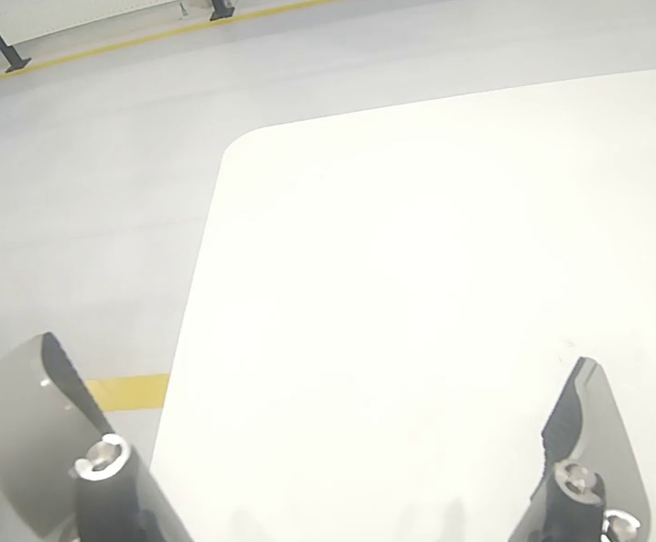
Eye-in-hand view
- Find the distance between point [308, 518] and the camera.
[A] 16.2 inches
[B] 9.6 inches
- [B] 9.6 inches
- Quick one: point [345, 146] or point [152, 113], which is farther out from the camera?
[A] point [152, 113]
[B] point [345, 146]
- [A] point [152, 113]
- Checking: how far is point [372, 131] from my camera right now?
[A] 54.5 inches
[B] 33.5 inches
[C] 20.6 inches
- [C] 20.6 inches
- Please tell me the depth of point [331, 462] as seen from the camera.
[A] 10.5 inches
[B] 6.1 inches
- [A] 10.5 inches
